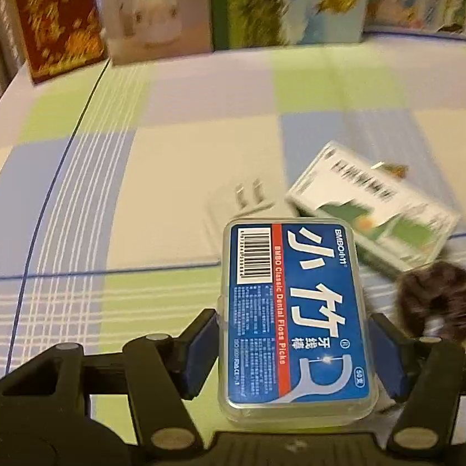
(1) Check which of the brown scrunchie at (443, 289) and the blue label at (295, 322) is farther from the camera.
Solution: The brown scrunchie is deeper.
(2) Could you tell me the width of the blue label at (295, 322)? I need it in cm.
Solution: Best guess: 4.5cm.
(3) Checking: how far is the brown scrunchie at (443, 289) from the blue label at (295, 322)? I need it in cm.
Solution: Roughly 13.7cm in a straight line.
